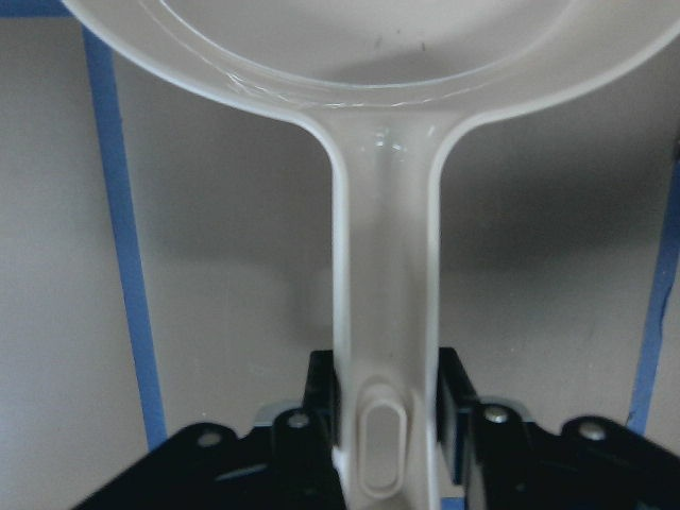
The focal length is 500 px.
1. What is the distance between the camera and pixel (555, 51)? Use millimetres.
Roughly 188 mm.
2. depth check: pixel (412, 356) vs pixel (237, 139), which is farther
Pixel (237, 139) sits farther back.
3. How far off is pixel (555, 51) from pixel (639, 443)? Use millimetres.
That's roughly 147 mm.
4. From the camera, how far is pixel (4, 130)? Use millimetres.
Pixel (4, 130) sits about 197 mm away.
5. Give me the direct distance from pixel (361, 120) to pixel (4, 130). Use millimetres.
The distance is about 147 mm.
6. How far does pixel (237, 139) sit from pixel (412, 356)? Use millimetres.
Close to 112 mm.
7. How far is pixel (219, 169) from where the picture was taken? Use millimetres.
The depth is 204 mm.
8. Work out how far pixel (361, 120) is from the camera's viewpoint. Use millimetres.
About 155 mm from the camera.
